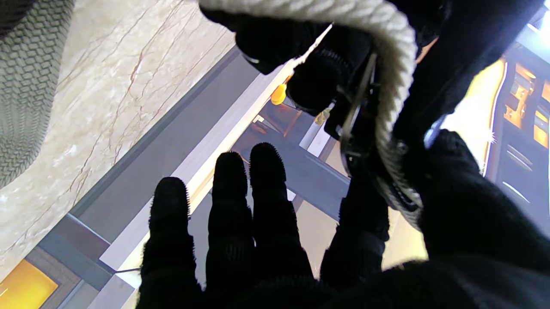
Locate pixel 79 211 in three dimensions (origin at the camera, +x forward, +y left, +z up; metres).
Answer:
(0.360, 0.303, -0.088)

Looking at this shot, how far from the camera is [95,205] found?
36.7 centimetres

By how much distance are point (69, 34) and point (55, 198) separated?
0.755 feet

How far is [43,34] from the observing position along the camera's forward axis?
0.14 meters

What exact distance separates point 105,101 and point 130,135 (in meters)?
0.11

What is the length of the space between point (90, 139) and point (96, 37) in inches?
5.53

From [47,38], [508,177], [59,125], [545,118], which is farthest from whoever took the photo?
[545,118]

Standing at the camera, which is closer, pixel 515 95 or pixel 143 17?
pixel 143 17

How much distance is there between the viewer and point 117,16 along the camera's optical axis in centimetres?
21.6

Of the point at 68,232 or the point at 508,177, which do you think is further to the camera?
the point at 508,177

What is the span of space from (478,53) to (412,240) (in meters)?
0.47

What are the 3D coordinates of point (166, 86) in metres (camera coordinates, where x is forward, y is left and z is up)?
(0.376, 0.175, 0.109)

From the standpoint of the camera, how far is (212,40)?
0.42 m

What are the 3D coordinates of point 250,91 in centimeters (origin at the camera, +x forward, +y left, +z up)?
(49.2, 5.0, 13.3)

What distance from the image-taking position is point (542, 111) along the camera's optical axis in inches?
26.20

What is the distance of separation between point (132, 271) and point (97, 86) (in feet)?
0.86

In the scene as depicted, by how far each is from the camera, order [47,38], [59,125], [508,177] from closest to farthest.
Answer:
[47,38] < [59,125] < [508,177]

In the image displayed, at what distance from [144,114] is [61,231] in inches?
8.38

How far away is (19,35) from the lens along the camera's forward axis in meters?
0.14

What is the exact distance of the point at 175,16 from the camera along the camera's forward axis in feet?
0.94

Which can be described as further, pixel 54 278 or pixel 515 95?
pixel 515 95

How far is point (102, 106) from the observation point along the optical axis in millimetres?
275

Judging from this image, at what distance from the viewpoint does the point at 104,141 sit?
32.5cm
